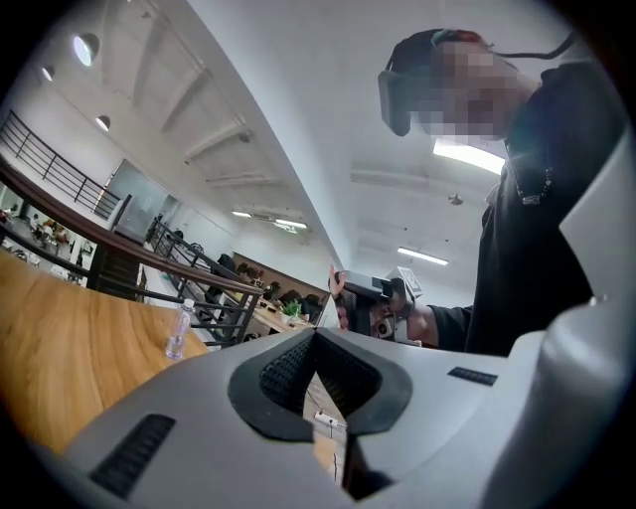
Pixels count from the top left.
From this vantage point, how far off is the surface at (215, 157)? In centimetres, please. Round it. 340 cm.
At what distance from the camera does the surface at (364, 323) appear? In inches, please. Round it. 9 in.
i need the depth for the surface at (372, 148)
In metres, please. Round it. 1.94 m.
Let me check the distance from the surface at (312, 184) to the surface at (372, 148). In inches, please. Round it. 51 in.
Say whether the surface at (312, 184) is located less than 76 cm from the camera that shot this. No.
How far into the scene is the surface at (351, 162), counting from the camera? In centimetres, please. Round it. 228 cm.
